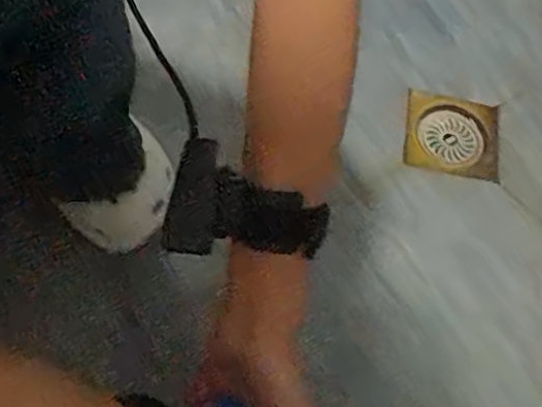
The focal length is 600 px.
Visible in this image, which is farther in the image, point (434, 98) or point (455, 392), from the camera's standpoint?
point (434, 98)

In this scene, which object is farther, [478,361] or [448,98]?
[448,98]

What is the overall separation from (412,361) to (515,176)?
0.845 ft

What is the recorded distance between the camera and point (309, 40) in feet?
0.977

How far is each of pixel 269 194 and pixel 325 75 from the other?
0.241 feet

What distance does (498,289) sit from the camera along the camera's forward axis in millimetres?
574

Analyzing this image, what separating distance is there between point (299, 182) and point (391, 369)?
0.901ft

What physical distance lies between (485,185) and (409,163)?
3.18 inches

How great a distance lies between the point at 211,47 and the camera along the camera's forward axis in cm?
66.5

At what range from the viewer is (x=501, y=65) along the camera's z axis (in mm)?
724

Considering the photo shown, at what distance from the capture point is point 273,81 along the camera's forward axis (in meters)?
0.314

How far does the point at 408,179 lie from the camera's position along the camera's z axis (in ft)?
2.050

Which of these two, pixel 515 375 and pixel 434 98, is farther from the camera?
pixel 434 98

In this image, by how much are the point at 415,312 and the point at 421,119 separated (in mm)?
223

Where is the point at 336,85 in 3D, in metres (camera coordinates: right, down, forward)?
(0.034, -0.061, 0.308)

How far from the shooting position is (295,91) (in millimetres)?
311

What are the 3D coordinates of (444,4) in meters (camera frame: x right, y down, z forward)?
(0.212, -0.243, 0.740)

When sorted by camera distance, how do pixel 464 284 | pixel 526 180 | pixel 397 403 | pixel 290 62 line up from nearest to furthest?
pixel 290 62
pixel 397 403
pixel 464 284
pixel 526 180

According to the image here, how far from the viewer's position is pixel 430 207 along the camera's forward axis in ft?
2.013

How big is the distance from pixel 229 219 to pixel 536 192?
1.402 ft

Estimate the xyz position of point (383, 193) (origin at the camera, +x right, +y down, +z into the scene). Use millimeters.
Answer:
(115, -11, 615)

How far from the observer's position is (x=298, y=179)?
1.075 ft

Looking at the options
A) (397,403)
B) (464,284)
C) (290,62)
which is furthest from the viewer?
(464,284)
